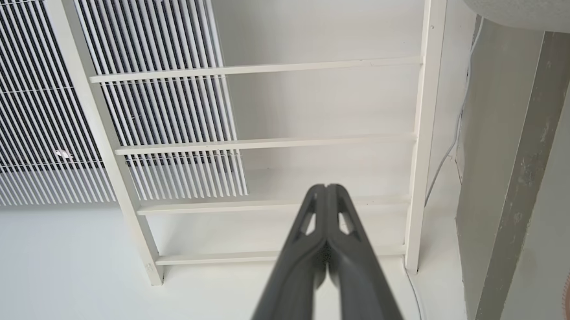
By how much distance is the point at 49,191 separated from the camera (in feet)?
3.960

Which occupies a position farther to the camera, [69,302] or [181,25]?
[69,302]

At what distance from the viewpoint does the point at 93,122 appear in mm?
882

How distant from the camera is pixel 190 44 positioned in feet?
2.652

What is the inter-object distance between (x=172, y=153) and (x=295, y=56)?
0.471 metres

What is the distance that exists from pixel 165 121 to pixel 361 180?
66.4 cm

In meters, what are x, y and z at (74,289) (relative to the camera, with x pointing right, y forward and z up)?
(-0.725, 1.143, -0.449)

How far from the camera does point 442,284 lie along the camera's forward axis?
0.971 m

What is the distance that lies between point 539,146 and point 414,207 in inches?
14.17

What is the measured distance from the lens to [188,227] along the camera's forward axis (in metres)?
1.136

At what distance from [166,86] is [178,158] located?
216 millimetres

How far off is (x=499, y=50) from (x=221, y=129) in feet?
2.388

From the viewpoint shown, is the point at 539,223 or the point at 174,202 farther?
the point at 174,202

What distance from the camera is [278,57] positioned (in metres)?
0.995

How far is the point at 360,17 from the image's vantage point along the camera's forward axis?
3.046 ft

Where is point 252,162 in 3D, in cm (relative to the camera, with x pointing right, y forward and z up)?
(-10.9, 115.1, -0.8)

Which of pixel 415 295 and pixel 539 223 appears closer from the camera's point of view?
pixel 539 223

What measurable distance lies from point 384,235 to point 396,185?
0.197 meters

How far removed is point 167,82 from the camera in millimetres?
851

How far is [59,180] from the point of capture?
46.40 inches

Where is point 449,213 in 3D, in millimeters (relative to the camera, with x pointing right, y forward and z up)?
(567, 1036, -181)
